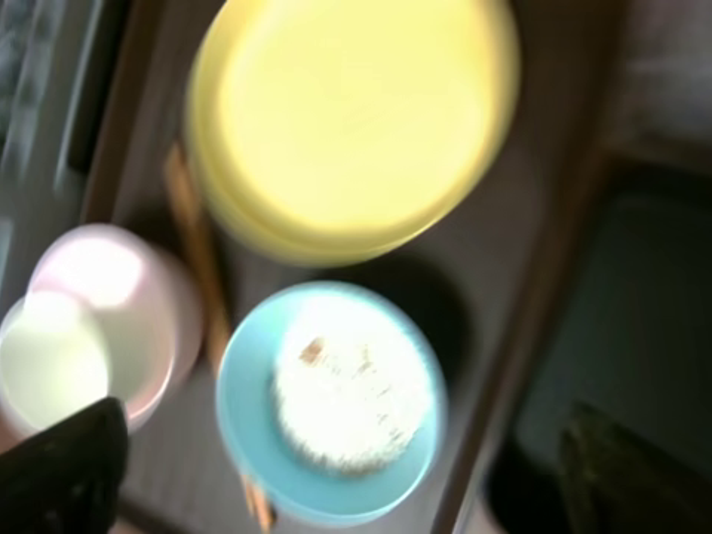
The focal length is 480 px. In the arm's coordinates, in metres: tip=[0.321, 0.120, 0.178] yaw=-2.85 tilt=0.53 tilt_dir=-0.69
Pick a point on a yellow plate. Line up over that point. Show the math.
Yellow plate: pixel (352, 97)
Going straight down, the gripper lands at: (441, 330)
Offset right in the image ≈ -0.052 m
Offset up in the image ≈ 0.134 m
Image right, in the arm's axes = (cos(yaw), sin(yaw)) = (cos(-2.85), sin(-2.85)) = (-0.958, -0.287)
Image up, in the arm's axes = (-sin(yaw), cos(yaw)) = (0.287, -0.958)
Move = offset right × image right + offset up × image up = -0.052 × (-0.958, -0.287) + 0.134 × (0.287, -0.958) = (0.088, -0.113) m
Goal = tip + move = (0.321, 0.120) + (0.088, -0.113) = (0.409, 0.007) m
Length of the move = √(0.088² + (-0.113)²) = 0.143 m
Already lined up (within 0.02 m)? 0.143 ≥ 0.02, so no
